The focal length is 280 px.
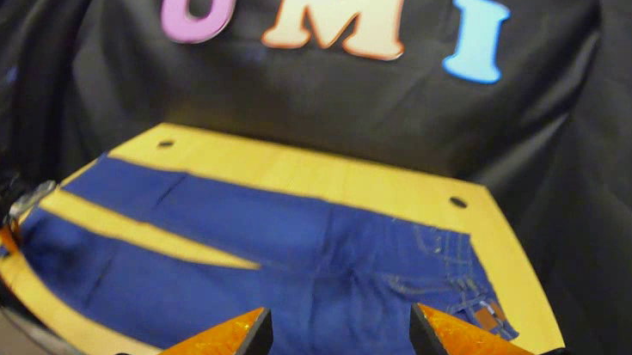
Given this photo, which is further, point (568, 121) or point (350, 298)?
point (568, 121)

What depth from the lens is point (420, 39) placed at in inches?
21.65

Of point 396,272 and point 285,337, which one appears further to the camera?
point 396,272

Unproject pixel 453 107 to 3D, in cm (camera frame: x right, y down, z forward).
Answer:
(35.7, -21.7, 63.5)

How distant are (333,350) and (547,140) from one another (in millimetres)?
900

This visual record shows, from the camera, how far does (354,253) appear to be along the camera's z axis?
0.42 m

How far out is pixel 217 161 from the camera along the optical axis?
25.20 inches

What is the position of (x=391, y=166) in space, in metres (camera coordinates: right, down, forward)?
(0.211, -0.037, 0.746)

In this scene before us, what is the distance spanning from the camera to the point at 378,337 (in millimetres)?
279

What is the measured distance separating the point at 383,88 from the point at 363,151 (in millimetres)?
201

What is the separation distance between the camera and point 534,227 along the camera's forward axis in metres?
0.73

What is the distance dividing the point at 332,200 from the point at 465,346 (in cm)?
48.2

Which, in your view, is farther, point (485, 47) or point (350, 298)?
point (485, 47)

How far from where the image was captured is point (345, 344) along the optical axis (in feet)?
0.88

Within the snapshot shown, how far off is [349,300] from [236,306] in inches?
5.87

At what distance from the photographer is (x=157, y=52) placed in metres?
0.60

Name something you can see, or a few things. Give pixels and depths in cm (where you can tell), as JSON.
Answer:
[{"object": "waist", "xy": [471, 287], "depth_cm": 35.1}, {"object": "jeans", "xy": [308, 278], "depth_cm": 35.7}, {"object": "black booth cloth", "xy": [609, 158]}]

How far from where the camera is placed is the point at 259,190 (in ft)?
1.78
